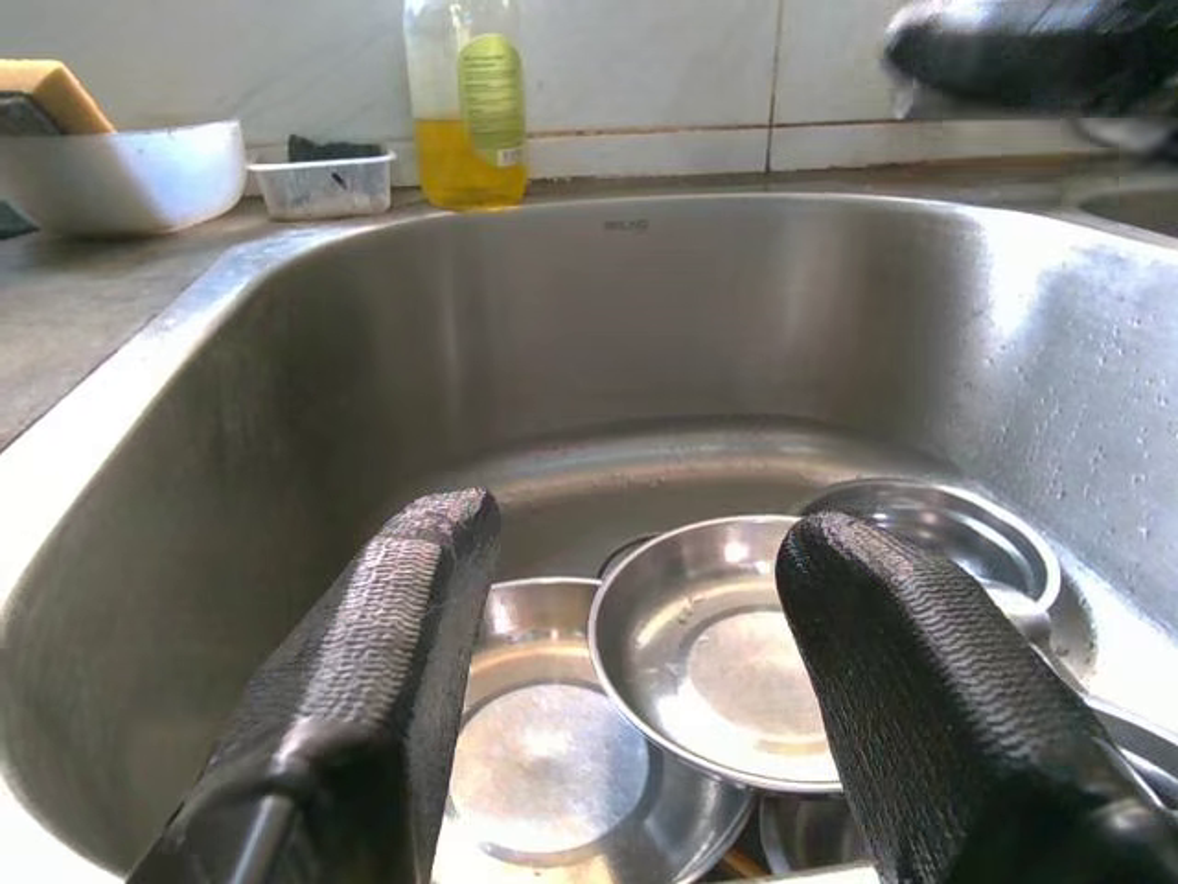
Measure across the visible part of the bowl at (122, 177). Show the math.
Actual size ≈ 5.6 cm
Endpoints: (119, 132), (126, 235)
Size in pixels = √((126 − 119)² + (235 − 132)²) = 103 px
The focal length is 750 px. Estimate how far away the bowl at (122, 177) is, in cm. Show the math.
Depth = focal length × actual size ÷ size in pixels = 750 × 5.6 ÷ 103 = 40.8 cm
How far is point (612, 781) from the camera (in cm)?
33.3
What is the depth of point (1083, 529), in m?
0.403
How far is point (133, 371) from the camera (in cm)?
25.3
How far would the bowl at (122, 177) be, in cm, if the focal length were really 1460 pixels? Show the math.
Depth = focal length × actual size ÷ size in pixels = 1460 × 5.6 ÷ 103 = 79.4 cm
